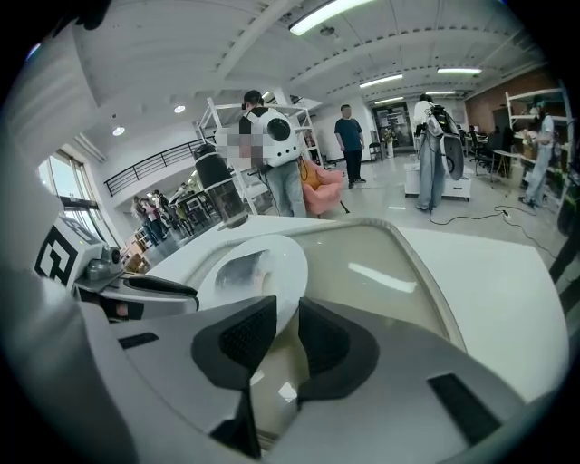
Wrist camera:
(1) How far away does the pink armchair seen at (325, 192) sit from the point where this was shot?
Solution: About 4.9 ft.
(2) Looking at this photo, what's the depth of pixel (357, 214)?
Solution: About 5.9 ft.
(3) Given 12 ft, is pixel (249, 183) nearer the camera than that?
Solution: Yes.
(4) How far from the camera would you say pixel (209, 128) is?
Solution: About 5.5 ft.
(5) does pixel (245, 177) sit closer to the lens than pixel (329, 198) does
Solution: No.
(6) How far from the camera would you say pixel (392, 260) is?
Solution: About 0.4 ft.
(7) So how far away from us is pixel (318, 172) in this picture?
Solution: About 5.8 ft.
